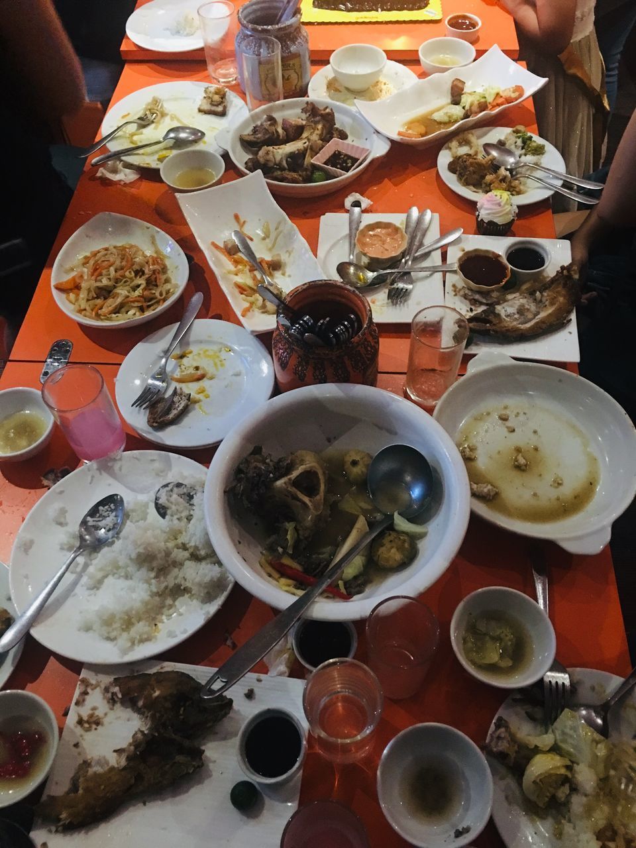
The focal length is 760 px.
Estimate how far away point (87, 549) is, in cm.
78.4
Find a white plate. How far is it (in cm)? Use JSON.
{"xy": [72, 587], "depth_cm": 76.1}
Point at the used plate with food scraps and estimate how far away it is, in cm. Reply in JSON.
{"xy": [265, 242], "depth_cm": 108.1}
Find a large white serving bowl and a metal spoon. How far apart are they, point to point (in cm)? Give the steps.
Large white serving bowl: at (344, 432), depth ≈ 78.8 cm
Metal spoon: at (389, 497), depth ≈ 74.1 cm
Gap in the image plane ≈ 7.6 cm
Depth gap = 78.8 − 74.1 = 4.7 cm
Straight-line distance = √(gap in the image plane² + depth gap²) = √(7.6² + 4.7²) = 8.9 cm
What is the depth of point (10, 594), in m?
0.75
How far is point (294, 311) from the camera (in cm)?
79.2
